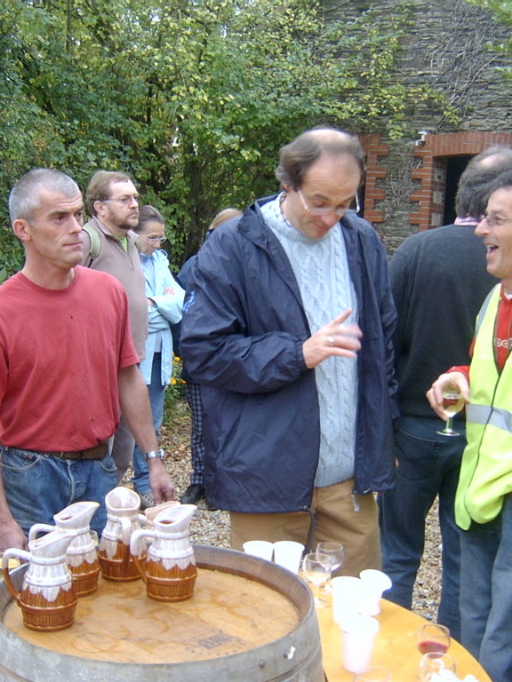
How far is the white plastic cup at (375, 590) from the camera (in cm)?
241.2
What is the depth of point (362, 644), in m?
2.055
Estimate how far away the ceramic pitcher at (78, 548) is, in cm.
192.2
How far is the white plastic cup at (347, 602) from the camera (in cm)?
235.0
